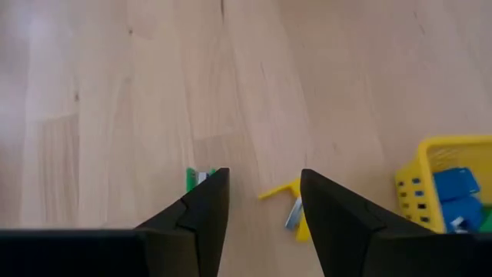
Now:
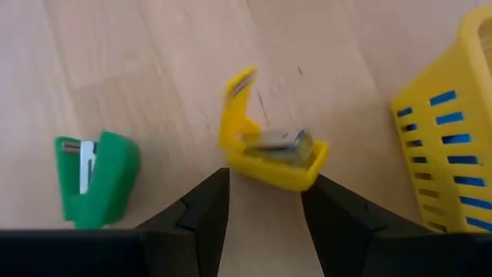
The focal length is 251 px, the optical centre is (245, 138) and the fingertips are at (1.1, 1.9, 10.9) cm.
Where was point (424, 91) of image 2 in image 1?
[409, 174]
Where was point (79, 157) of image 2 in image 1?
[196, 181]
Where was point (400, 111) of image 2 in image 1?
[399, 182]
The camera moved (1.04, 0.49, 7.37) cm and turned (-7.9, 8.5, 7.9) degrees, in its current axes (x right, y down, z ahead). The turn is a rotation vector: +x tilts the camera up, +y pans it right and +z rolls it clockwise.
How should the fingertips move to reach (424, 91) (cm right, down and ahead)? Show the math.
In image 1: (409, 174)
Lens distortion: small
Corrected for the turn = (409, 174) rotated by (7.9, -8.5, -7.9) degrees = (361, 119)
Shift in x = 361 - 424 = -63 px
Pixels from centre = 361 - 245 = 116 px
Depth = (focal length * move right - pixels from centre * move ahead) / shift = (251 * 1.04 - 116 * 7.37) / (-63) = (261.04 - 854.92) / (-63) = -593.88 / (-63) = 9.4 cm
Right of the camera = (x - centre x) * depth / focal length = (424 - 245) * 9.4 / 251 = 6.7 cm
Down from the camera = (y - centre y) * depth / focal length = (91 - 138) * 9.4 / 251 = -1.8 cm
Offset = (right, down, depth) - fingertips = (6.7, -1.8, 9.4) - (1.1, 1.9, 10.9) = (5.6, -3.7, -1.5) cm
Between the fingers? no
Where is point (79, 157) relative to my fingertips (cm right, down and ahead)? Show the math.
In image 1: (196, 181)
Lens distortion: small
Corrected for the turn = (196, 181) rotated by (7.9, -8.5, -7.9) degrees = (161, 156)
Shift in x = 161 - 79 = 82 px
Pixels from centre = 161 - 245 = -84 px
Depth = (focal length * move right - pixels from centre * move ahead) / shift = (251 * 1.04 - (-84) * 7.37) / 82 = (261.04 - (-619.08)) / 82 = 880.12 / 82 = 10.7 cm
Right of the camera = (x - centre x) * depth / focal length = (79 - 245) * 10.7 / 251 = -7.1 cm
Down from the camera = (y - centre y) * depth / focal length = (157 - 138) * 10.7 / 251 = 0.8 cm
Offset = (right, down, depth) - fingertips = (-7.1, 0.8, 10.7) - (1.1, 1.9, 10.9) = (-8.2, -1.1, -0.2) cm
Between the fingers? no
